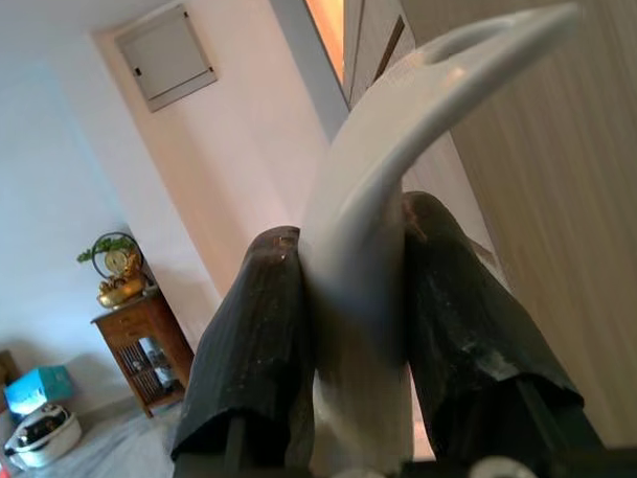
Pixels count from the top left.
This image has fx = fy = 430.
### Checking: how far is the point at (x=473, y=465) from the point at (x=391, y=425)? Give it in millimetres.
That's roughly 19 millimetres.

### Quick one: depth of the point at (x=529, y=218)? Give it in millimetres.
About 485 millimetres from the camera.

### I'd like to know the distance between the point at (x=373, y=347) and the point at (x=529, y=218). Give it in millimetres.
They're about 472 millimetres apart.

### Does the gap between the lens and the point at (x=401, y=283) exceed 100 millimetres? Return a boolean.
false

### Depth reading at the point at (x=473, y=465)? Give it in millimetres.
Maybe 67 millimetres.

